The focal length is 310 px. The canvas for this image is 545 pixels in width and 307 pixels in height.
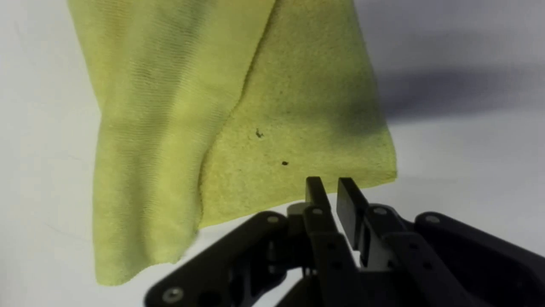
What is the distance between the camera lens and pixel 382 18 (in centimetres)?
17.2

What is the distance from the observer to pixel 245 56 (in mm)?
183

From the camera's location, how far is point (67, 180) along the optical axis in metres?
0.26

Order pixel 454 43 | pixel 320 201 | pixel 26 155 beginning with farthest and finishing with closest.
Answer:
pixel 26 155, pixel 454 43, pixel 320 201

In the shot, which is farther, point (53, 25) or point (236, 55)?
point (53, 25)

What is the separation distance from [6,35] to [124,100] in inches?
4.29

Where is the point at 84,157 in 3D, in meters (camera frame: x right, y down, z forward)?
(-0.147, 0.002, 0.243)

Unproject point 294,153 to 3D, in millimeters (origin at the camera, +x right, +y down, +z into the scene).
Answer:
(13, -1, 202)

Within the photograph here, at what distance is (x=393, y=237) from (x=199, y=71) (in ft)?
0.46

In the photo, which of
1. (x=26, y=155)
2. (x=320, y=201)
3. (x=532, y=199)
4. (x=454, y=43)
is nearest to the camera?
(x=320, y=201)

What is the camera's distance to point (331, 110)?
0.19 m

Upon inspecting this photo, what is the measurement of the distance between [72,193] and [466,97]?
0.30m

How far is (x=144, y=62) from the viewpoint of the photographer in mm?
177

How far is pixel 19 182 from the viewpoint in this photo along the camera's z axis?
0.868 ft

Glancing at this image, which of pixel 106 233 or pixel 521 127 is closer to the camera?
pixel 521 127

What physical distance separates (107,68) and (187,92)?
57 mm

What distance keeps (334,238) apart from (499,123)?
0.15m

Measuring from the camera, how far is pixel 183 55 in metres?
0.18

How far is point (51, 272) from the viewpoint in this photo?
0.999 feet

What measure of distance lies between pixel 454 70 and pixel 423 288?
0.469 ft

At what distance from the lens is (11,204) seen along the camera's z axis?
10.87 inches

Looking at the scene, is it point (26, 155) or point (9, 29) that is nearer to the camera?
point (9, 29)

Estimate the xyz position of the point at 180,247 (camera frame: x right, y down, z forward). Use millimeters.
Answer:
(-70, 69, 234)
